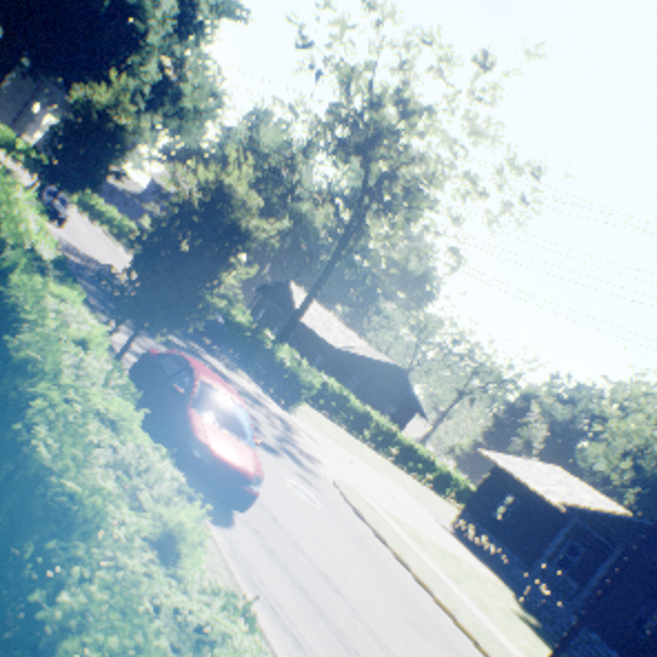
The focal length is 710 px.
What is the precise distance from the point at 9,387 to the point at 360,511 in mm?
16761

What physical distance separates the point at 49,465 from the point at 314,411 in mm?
42632

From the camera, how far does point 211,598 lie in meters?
4.09

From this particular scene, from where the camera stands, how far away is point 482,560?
34.9 meters

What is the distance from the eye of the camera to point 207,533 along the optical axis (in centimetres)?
446

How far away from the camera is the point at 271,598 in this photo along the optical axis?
33.3 feet

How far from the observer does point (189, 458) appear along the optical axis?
11.6 metres

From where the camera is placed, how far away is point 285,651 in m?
8.76

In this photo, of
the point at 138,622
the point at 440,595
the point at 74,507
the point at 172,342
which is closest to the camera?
the point at 138,622

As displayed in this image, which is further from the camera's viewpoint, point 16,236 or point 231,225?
point 231,225

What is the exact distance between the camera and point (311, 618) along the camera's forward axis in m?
10.5

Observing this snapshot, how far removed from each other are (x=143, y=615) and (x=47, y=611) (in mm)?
569

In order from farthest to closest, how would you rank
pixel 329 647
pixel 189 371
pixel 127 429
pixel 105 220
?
pixel 105 220 → pixel 189 371 → pixel 329 647 → pixel 127 429

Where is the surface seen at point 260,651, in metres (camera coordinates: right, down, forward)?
(-0.39, 1.85, 3.90)

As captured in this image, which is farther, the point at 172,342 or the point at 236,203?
the point at 172,342

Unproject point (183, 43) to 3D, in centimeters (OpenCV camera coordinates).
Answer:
(-1206, -2313, 6044)

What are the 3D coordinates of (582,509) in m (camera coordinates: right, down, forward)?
(10.78, 7.82, 29.88)

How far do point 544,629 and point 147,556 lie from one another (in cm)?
2709

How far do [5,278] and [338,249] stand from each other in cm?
3734

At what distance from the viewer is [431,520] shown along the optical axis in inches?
1398

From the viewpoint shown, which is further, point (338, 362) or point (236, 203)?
point (338, 362)

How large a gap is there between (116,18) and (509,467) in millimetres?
39308

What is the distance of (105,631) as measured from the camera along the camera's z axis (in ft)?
10.4
